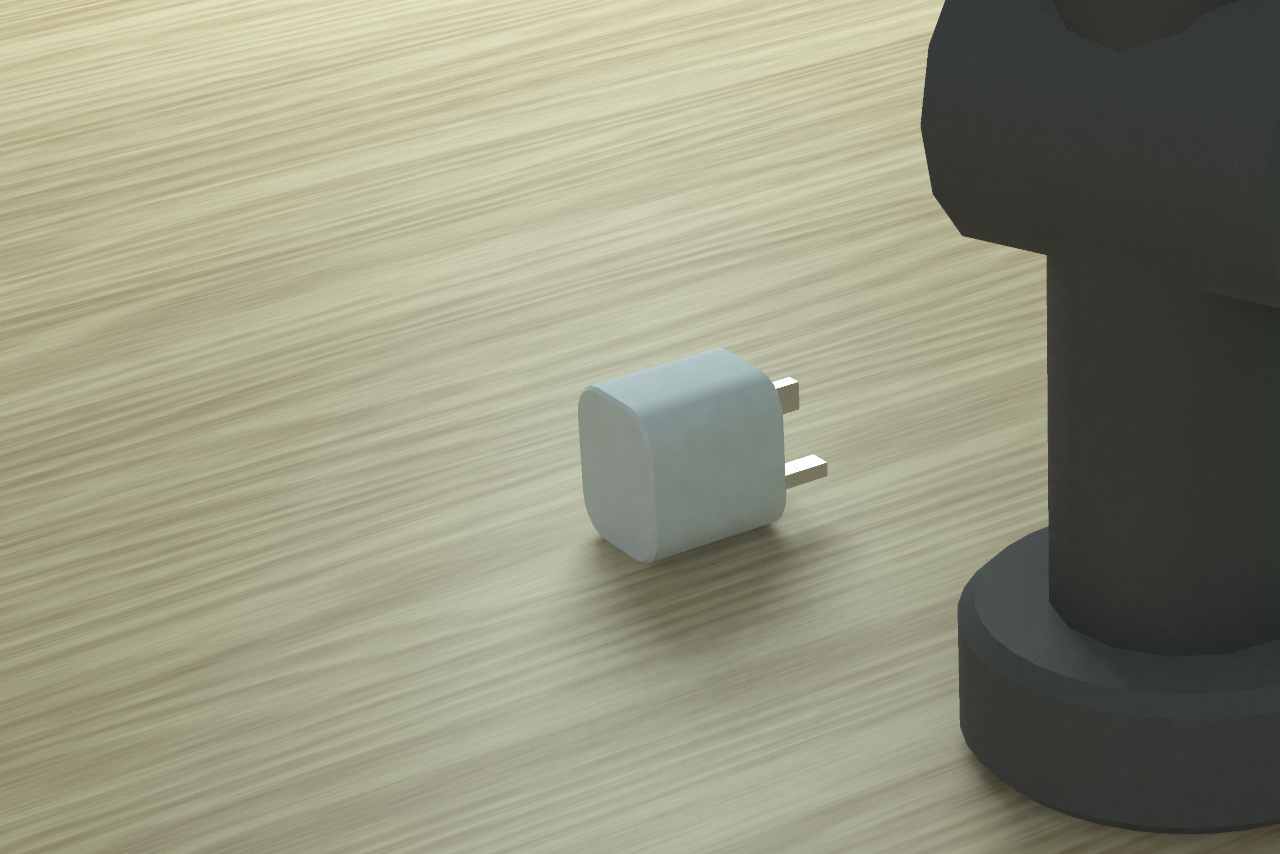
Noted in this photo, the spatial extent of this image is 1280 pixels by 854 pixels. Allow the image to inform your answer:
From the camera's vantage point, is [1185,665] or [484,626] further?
[484,626]

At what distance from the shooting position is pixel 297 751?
816 mm

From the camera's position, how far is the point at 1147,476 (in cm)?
74.6

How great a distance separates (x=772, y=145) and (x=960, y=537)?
1.013 feet

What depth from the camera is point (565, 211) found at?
1.133 m

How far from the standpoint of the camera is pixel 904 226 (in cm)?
110.4

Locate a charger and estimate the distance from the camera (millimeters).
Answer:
(687, 453), 880 millimeters

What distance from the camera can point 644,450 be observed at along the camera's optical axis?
2.873 feet

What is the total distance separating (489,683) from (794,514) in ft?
0.378

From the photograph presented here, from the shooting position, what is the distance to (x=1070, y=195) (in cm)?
72.2

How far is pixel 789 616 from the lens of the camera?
2.836 feet

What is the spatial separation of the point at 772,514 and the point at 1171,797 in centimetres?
18.1

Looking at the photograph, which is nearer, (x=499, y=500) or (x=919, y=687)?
(x=919, y=687)

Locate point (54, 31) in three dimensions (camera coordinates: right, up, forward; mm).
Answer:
(-227, 153, 1343)

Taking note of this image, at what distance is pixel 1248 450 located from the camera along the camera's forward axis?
0.743 metres

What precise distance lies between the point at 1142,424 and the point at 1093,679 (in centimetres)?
5.8

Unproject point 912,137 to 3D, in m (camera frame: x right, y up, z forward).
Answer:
(0.093, 0.098, 1.179)

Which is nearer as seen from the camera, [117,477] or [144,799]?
[144,799]
